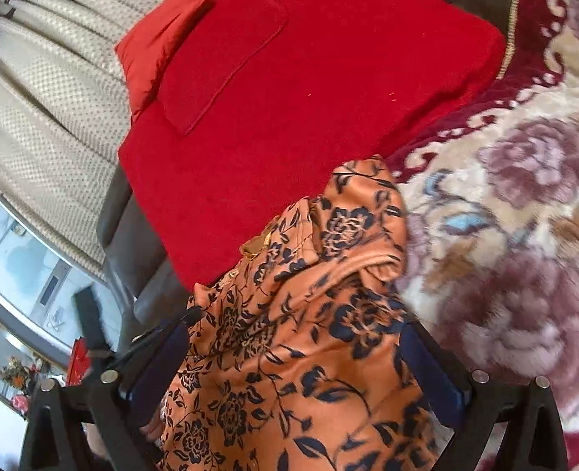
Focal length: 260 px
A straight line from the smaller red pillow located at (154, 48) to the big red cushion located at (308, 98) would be 52.1cm long.
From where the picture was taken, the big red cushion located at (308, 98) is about 41.2cm away.
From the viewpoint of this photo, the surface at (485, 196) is 18.7cm away.
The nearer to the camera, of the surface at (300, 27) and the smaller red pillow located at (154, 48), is the surface at (300, 27).
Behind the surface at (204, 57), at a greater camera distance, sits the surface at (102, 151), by 36.2cm.
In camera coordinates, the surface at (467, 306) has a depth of 15.4cm.
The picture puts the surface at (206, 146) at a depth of 52.4cm.
